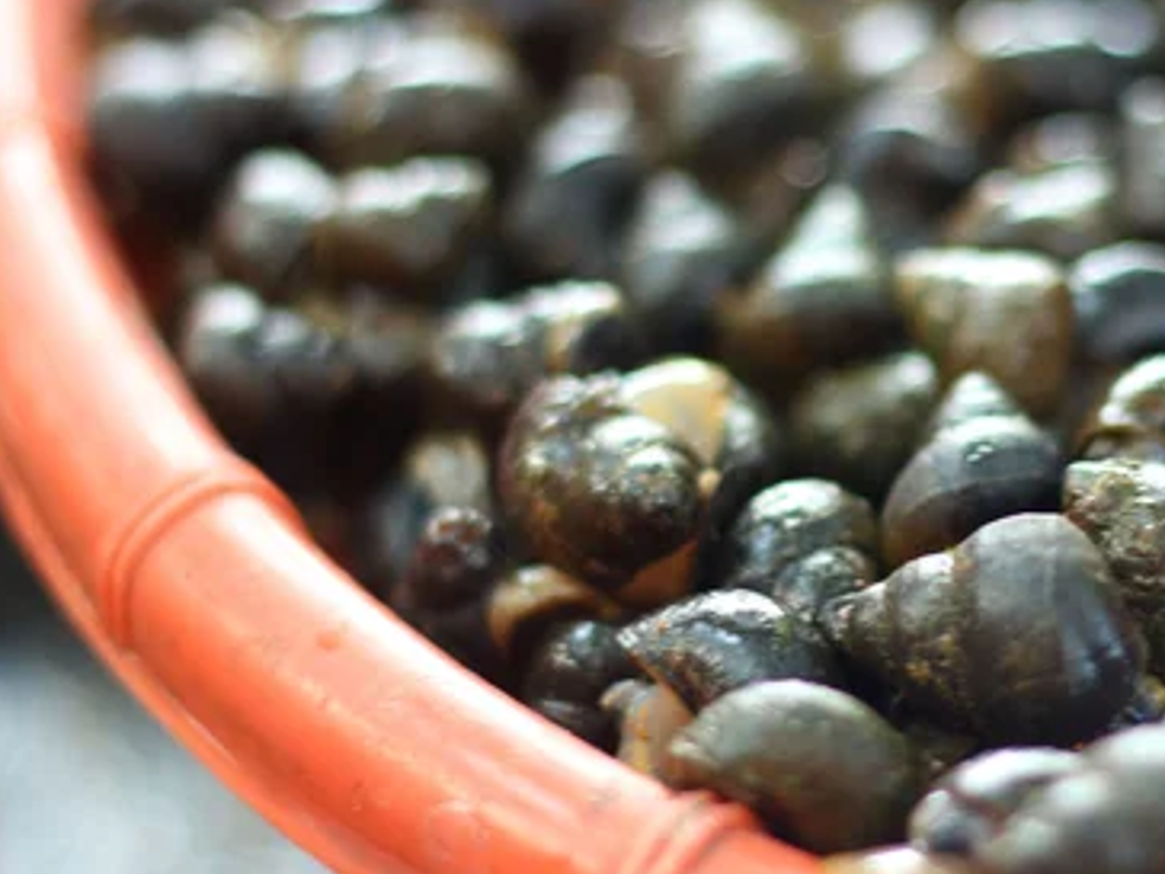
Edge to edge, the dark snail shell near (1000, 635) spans 21 millimeters.
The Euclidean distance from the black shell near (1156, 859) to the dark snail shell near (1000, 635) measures 32 millimeters.
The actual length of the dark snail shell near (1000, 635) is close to 29 millimeters.
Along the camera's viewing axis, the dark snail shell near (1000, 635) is 266 millimeters out.
